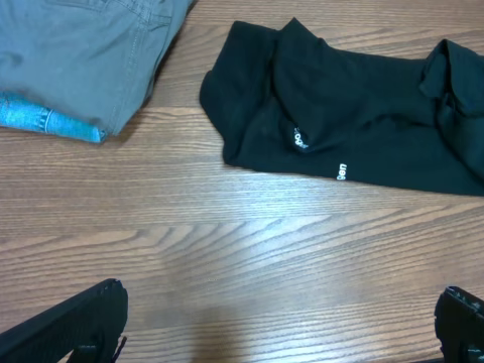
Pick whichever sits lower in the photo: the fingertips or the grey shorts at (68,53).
the fingertips
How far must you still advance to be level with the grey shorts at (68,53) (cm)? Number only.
31
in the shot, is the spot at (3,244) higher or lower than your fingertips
higher
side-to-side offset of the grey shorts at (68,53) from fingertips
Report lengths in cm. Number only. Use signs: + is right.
-23
